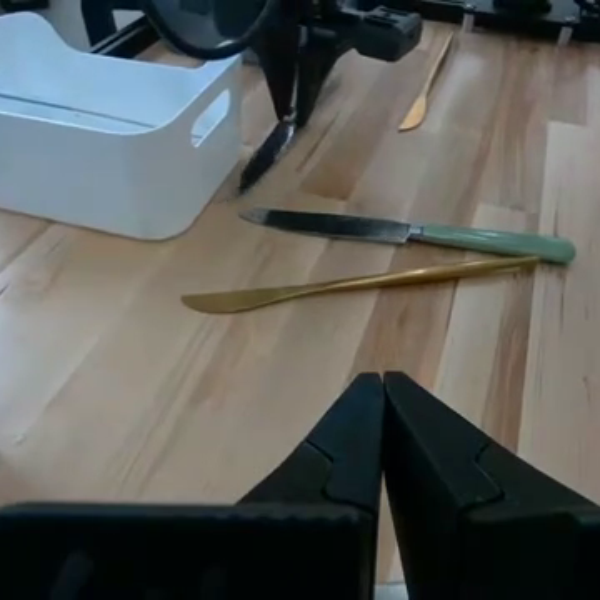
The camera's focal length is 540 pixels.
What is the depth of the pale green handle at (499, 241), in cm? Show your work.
Physical span: about 9.3 cm
Edges: (423, 231), (573, 252)
Span in the image = sqrt((573 - 423)^2 + (252 - 231)^2) = 151 px
Distance from the camera = focal length * physical span / span in the image = 540 * 9.3 / 151 = 33.3 cm
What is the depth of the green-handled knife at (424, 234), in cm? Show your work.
Physical span: about 21.4 cm
Edges: (240, 214), (573, 251)
Span in the image = sqrt((573 - 240)^2 + (251 - 214)^2) = 335 px
Distance from the camera = focal length * physical span / span in the image = 540 * 21.4 / 335 = 34.5 cm
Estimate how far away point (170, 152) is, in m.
0.302
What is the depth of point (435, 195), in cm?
37.9
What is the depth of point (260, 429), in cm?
25.0
